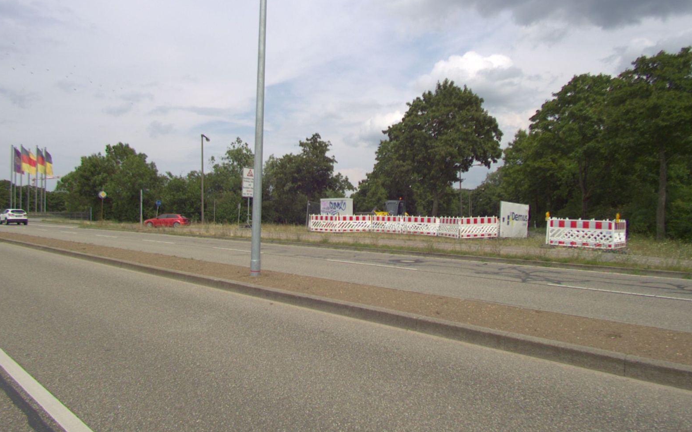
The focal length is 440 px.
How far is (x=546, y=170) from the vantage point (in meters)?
51.5

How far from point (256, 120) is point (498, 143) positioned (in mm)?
37823

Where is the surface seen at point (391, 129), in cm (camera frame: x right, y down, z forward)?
(462, -866, 4510)

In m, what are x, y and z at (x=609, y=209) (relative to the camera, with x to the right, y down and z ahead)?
(21.32, -0.58, 37.13)

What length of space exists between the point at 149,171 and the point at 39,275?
5427cm

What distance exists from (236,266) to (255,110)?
14.4 ft

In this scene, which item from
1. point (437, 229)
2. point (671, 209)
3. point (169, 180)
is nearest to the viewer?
point (437, 229)

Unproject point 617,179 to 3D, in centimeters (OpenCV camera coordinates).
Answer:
(2182, -291, 3680)

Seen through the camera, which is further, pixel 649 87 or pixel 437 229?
pixel 649 87

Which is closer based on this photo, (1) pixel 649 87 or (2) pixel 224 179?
(1) pixel 649 87

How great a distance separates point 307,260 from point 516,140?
59.6 meters

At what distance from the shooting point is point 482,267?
1195 cm

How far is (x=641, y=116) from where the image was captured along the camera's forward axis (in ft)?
91.8

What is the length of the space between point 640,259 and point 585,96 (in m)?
31.2

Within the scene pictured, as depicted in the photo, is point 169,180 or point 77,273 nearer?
point 77,273

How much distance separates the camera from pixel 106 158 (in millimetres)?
57215

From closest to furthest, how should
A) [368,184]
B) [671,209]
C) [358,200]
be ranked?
1. [671,209]
2. [368,184]
3. [358,200]

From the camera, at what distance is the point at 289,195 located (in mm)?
50028

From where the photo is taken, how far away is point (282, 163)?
151 feet

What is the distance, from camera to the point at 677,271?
1107 cm

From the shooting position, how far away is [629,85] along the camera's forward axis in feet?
99.0

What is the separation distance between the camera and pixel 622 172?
37.8 metres

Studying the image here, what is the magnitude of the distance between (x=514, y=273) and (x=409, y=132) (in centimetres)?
3238
